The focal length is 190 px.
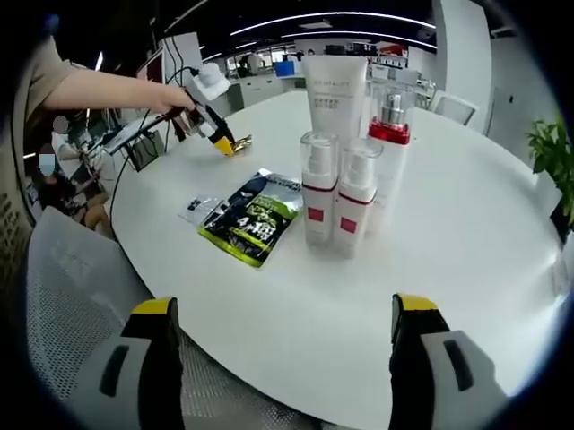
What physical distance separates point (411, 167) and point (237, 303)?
0.377 meters

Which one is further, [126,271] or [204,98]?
[204,98]

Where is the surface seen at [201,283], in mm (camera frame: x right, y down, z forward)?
(-96, 79, 192)

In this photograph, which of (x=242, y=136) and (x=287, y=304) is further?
(x=242, y=136)

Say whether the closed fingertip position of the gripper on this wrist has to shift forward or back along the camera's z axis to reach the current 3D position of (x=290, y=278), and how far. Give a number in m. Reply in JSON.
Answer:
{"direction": "forward", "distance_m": 0.061}

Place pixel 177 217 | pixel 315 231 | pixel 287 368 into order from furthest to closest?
pixel 177 217 → pixel 315 231 → pixel 287 368

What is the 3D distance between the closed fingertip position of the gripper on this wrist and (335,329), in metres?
0.062

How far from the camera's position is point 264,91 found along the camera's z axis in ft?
7.834

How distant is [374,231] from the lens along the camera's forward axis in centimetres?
21.3

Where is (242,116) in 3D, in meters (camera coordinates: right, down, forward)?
(-0.166, -0.387, 0.660)

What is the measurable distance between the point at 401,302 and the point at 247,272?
158mm

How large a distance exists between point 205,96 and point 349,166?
1.015 ft

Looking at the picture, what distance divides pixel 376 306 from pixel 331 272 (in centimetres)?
6.0

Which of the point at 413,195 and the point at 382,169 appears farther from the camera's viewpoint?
the point at 413,195

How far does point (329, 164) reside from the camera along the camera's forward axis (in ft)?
0.469

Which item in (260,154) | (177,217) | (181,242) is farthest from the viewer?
(260,154)

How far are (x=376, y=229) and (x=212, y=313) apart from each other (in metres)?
0.208

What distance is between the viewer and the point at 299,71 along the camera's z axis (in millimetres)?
2398

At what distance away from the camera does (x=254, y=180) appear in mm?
315

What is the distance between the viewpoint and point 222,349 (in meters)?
0.138

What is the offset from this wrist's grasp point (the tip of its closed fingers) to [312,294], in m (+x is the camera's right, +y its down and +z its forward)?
(0.016, 0.022, 0.045)

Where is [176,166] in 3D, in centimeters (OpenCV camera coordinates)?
(-28.5, -12.9, 42.7)

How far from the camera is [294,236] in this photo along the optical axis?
0.739 ft

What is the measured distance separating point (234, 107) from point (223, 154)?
3.393 metres

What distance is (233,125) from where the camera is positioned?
1.919 ft

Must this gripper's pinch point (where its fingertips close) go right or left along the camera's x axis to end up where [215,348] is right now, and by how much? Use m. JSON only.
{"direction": "left", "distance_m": 0.077}

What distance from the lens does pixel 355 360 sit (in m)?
0.119
